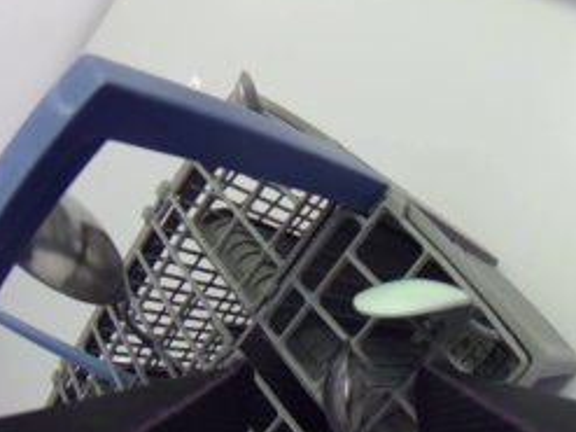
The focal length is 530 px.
Estimate how far from the lens the mint-green spoon at <409, 295> is.
A. 0.217 meters
B. 0.054 meters
C. 0.437 meters
D. 0.108 meters
Answer: D.
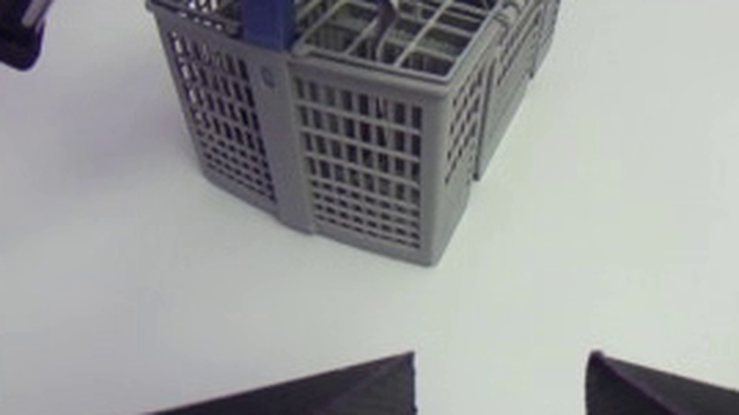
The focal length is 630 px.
Estimate how far from the lens the surface at <56, 122> is.
A. 0.618 meters
B. 0.978 meters
C. 0.391 meters
Answer: C.
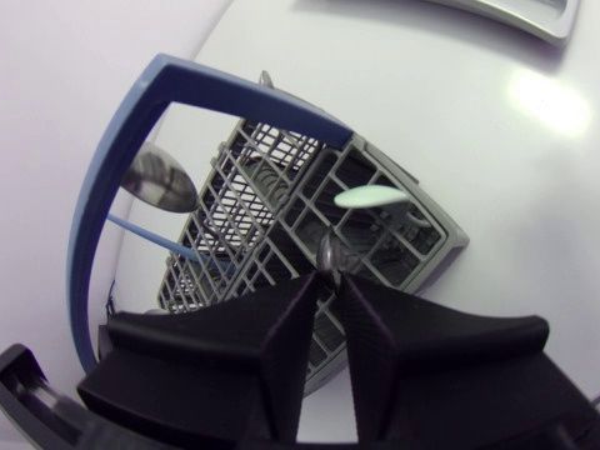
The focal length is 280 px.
Estimate how far from the lens the surface at <364, 61> is.
A. 0.136 meters
B. 0.255 meters
Answer: B.
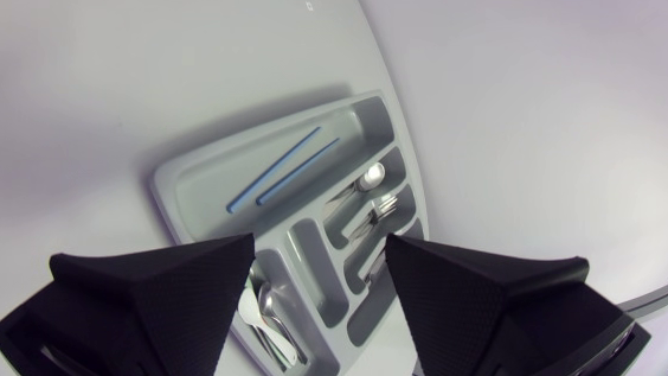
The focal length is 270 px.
Estimate how far from the lens the surface at <161, 182> is.
A. 0.362 meters
B. 0.154 meters
C. 0.101 meters
D. 0.236 meters
Answer: B.
